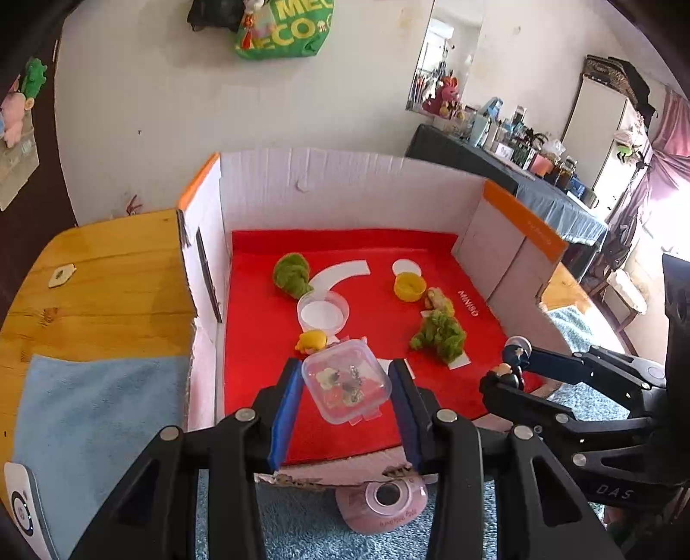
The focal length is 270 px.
Please report the distance between the lens and the point at <147, 385>. A rough figure will do.
=> 14 cm.
Need the closer of the point at <173, 416> and the point at <446, 142> to the camera.
=> The point at <173, 416>.
distance camera the point at <218, 99>
A rough figure will do.
=> 76 cm.
Tell me the distance between the camera and the point at <291, 329>. A rough figure will do.
=> 20 cm.
